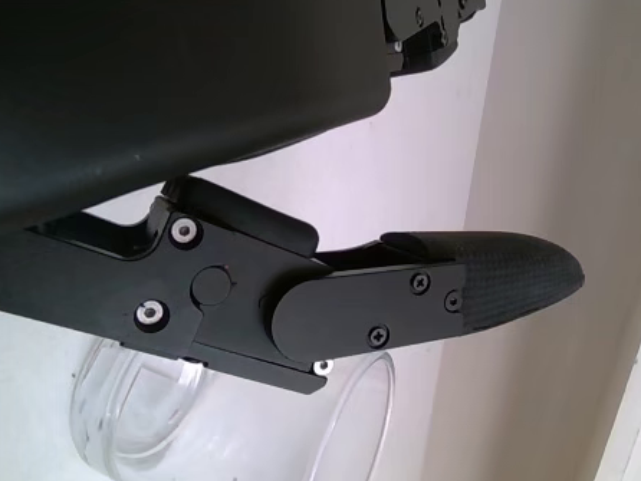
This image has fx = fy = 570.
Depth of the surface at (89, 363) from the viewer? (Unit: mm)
187
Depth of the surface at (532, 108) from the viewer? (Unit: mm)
458
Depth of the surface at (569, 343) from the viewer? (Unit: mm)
510
